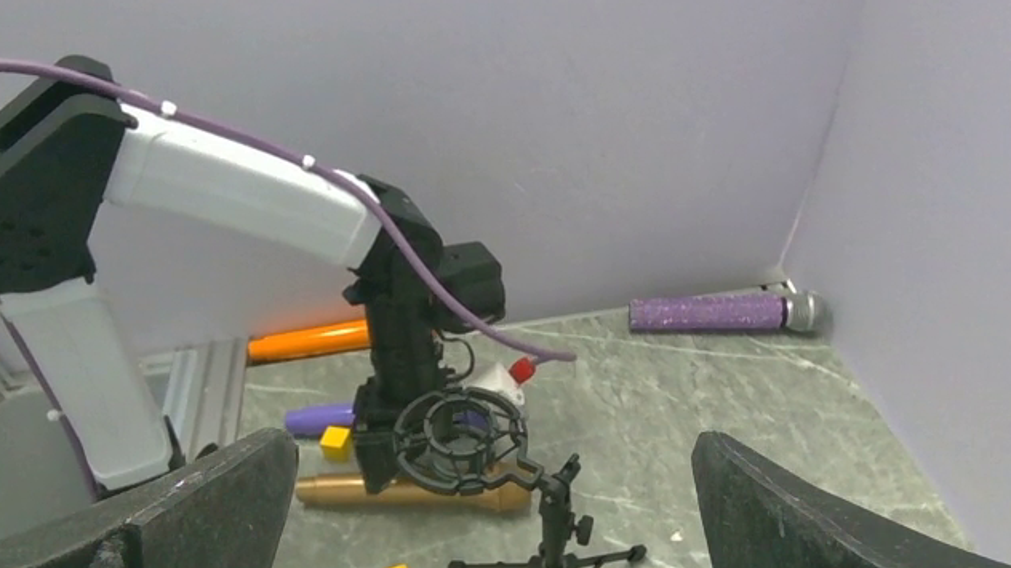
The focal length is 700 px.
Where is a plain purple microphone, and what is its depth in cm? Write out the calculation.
Position in the image: (751, 312)
Edges: (631, 312), (821, 312)
Apparent size = 821 - 631 = 190 px
Actual size ≈ 22.8 cm
Depth = focal length * actual size / apparent size = 700 * 22.8 / 190 = 84.0 cm
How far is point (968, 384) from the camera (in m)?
0.64
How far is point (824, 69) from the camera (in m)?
0.76
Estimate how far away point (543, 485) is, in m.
0.49
